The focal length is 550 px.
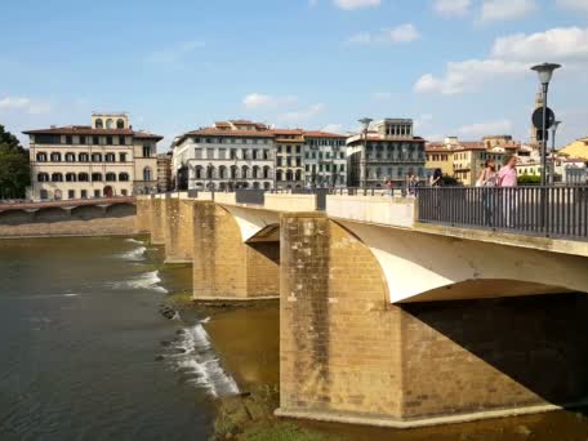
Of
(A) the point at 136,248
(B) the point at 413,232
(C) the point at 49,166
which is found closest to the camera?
(B) the point at 413,232

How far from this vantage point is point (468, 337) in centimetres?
1248

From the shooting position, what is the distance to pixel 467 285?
10986 millimetres

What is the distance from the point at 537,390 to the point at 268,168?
211 ft

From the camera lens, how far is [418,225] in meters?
9.82

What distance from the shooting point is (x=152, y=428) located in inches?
497

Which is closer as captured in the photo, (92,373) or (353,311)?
(353,311)

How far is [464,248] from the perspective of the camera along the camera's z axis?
9.57 metres

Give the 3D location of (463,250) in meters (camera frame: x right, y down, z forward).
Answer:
(2.87, 0.52, 9.65)

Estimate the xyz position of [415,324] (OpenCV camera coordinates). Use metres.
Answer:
(2.63, 2.25, 12.22)

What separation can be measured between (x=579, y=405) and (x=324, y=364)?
19.8ft

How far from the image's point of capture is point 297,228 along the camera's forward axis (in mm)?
13356

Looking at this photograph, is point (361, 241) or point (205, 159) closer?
point (361, 241)

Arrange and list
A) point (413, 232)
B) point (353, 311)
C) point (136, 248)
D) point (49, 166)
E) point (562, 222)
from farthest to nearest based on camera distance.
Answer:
point (49, 166) → point (136, 248) → point (353, 311) → point (413, 232) → point (562, 222)

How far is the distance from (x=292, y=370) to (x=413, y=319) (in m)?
3.05

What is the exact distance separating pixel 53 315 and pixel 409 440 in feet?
56.9

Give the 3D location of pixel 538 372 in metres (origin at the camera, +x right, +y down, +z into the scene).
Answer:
(5.55, 3.45, 13.05)

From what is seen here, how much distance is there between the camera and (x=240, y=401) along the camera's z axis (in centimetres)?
1396

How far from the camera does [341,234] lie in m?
13.0

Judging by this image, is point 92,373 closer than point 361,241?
No

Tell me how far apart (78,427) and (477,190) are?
10301mm

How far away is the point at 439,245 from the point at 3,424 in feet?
35.6

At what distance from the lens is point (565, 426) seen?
489 inches
